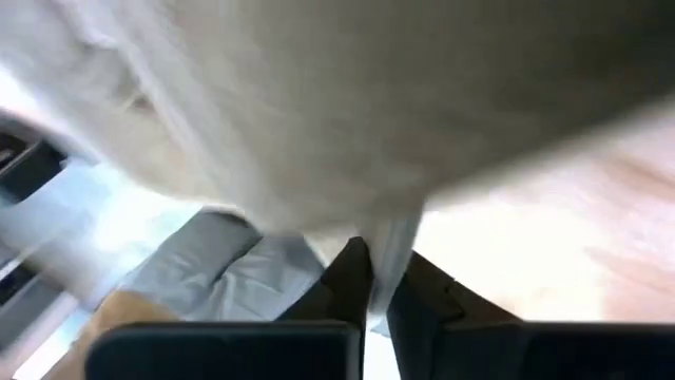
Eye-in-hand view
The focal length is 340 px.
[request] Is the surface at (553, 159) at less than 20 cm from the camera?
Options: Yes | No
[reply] Yes
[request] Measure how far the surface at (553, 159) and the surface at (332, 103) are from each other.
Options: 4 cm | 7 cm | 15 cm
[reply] 7 cm
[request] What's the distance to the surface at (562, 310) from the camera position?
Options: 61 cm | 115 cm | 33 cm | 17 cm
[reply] 17 cm
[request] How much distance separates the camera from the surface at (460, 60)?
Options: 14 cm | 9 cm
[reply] 9 cm
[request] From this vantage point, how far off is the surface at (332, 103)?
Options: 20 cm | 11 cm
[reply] 11 cm
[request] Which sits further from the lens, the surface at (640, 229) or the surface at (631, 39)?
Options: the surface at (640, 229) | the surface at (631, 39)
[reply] the surface at (640, 229)
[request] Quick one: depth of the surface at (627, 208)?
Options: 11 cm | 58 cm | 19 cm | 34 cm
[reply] 11 cm
